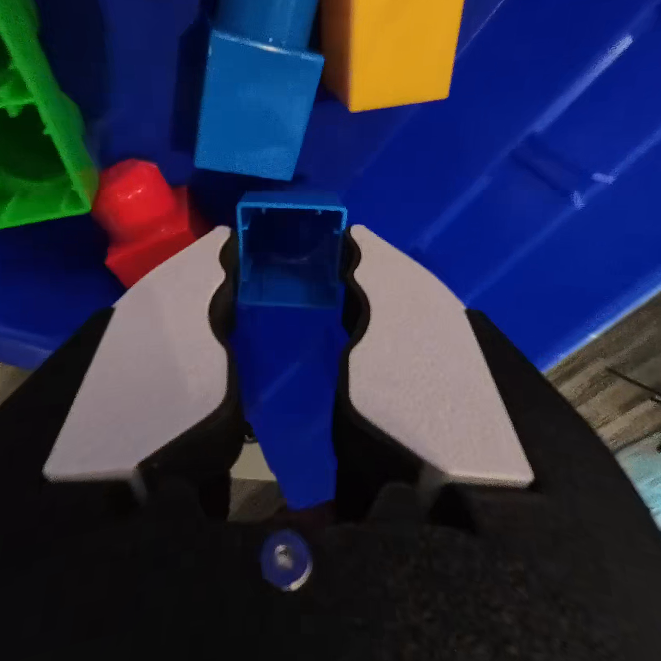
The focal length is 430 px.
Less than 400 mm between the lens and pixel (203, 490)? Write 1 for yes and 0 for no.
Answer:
1
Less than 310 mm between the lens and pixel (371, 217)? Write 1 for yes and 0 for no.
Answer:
1
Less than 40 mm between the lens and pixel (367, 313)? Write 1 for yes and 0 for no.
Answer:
0
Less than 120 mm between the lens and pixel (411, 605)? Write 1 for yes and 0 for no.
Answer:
1
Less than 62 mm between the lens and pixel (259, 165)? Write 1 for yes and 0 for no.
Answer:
0
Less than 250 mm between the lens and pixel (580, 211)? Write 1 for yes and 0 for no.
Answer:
1
